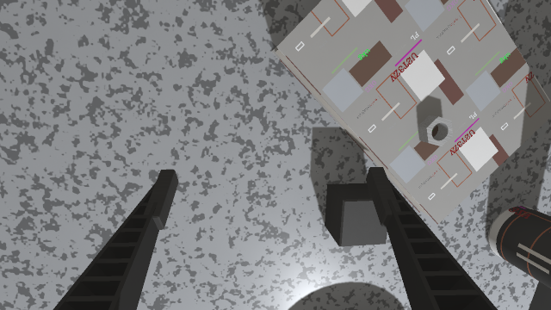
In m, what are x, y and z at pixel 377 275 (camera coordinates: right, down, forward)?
(0.094, 0.110, 0.266)

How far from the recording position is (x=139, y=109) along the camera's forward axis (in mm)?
204

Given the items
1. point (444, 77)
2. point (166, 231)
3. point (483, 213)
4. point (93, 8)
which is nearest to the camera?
point (93, 8)

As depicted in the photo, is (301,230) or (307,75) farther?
(301,230)

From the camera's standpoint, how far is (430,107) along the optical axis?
210mm

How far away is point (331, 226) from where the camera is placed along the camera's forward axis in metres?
0.23

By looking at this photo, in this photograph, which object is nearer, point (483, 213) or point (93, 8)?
point (93, 8)

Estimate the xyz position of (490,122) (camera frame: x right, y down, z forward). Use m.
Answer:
(0.163, -0.025, 0.220)

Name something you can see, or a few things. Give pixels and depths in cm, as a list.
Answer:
- block (353, 215): 20.7 cm
- book (415, 81): 20.4 cm
- nut (441, 133): 21.1 cm

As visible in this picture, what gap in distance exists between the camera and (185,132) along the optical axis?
0.21 m

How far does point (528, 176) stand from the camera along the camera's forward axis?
0.875 feet

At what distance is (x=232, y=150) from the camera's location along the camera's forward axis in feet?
0.72

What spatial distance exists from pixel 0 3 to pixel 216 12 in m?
0.13

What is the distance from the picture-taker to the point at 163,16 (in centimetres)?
19.4

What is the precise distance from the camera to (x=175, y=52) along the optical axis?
200 millimetres

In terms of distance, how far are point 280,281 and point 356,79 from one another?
17.8 cm

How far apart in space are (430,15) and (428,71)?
3.6 centimetres

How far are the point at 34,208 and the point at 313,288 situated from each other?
0.23 meters
